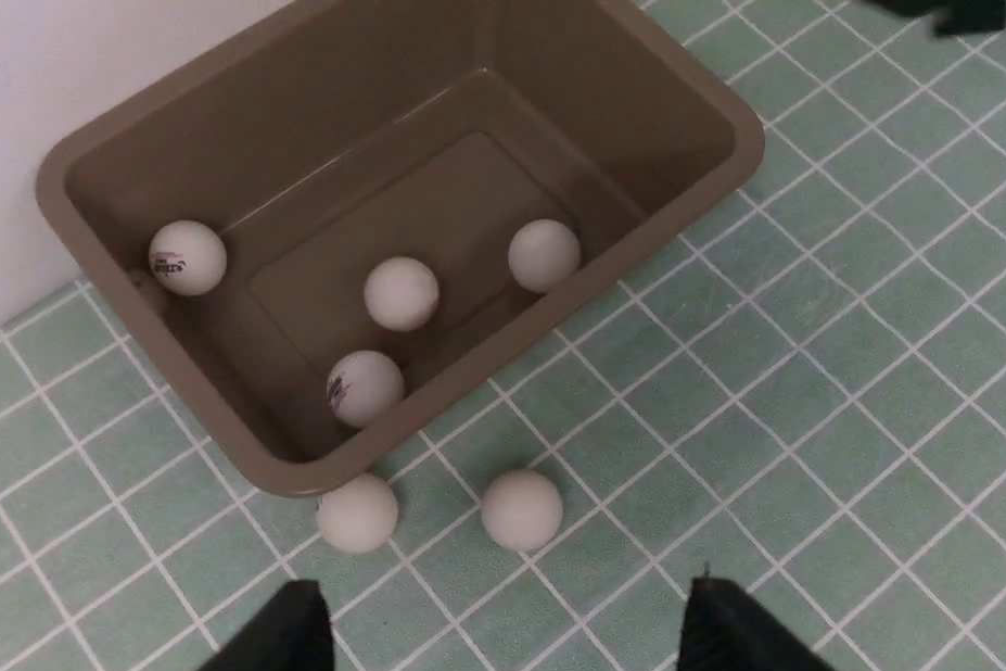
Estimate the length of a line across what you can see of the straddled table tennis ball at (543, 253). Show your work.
Physical size ≈ 4.0 cm
Edges: (514, 276), (572, 231)
Size in pixels = √((572 − 514)² + (276 − 231)²) = 73 px
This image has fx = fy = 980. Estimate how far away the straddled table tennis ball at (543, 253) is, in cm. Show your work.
Distance from the camera = focal length × physical size / size in pixels = 980 × 4.0 / 73 = 53.7 cm
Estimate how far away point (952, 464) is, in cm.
51.1
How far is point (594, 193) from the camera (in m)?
0.579
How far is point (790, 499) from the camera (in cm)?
50.3
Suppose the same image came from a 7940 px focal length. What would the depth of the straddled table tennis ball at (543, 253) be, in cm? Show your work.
Distance from the camera = focal length × physical size / size in pixels = 7940 × 4.0 / 73 = 435.1 cm
